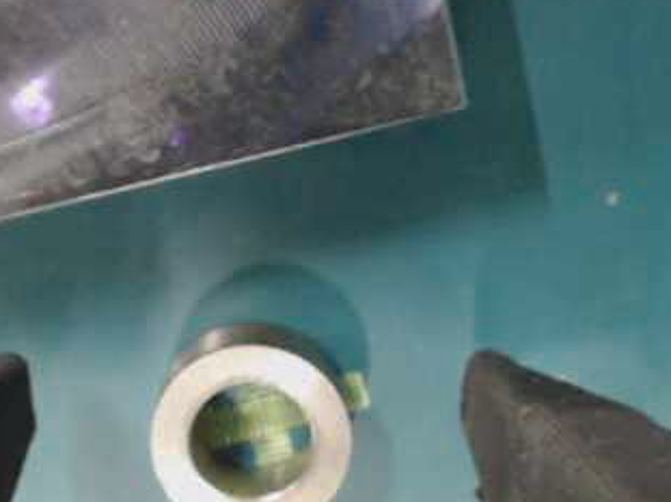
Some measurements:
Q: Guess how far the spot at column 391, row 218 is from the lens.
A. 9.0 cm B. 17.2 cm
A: B
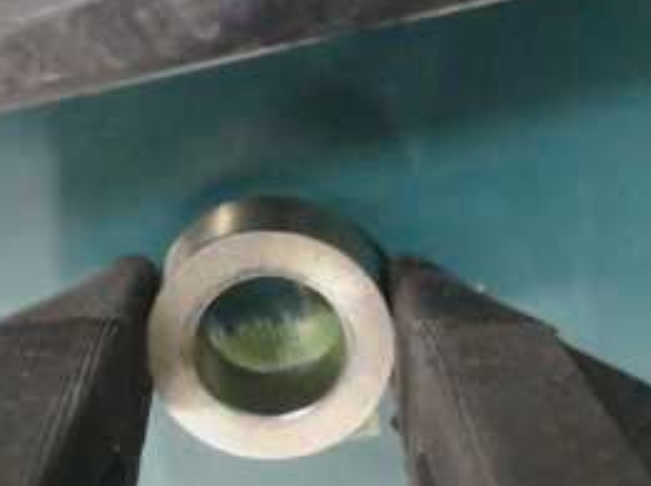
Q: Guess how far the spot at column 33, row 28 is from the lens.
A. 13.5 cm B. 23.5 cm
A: A
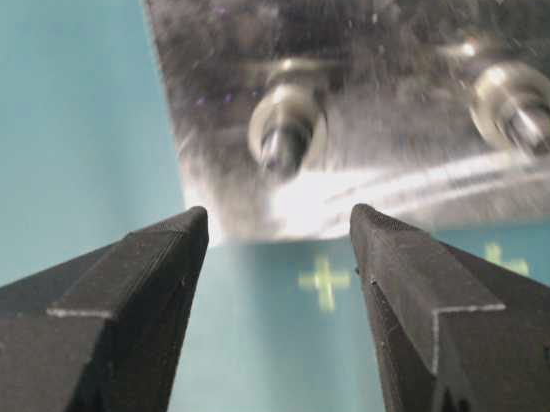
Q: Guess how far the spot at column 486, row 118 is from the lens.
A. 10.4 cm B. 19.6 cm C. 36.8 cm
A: B
